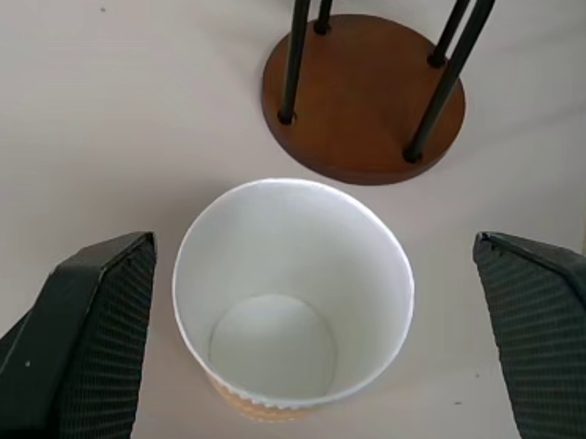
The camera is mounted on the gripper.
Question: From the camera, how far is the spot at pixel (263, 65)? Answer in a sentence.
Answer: The spot at pixel (263, 65) sits about 0.336 meters away.

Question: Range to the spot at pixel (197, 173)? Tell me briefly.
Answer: Estimated at 0.305 meters.

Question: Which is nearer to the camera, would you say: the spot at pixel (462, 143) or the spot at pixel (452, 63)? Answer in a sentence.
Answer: The spot at pixel (452, 63) is nearer.

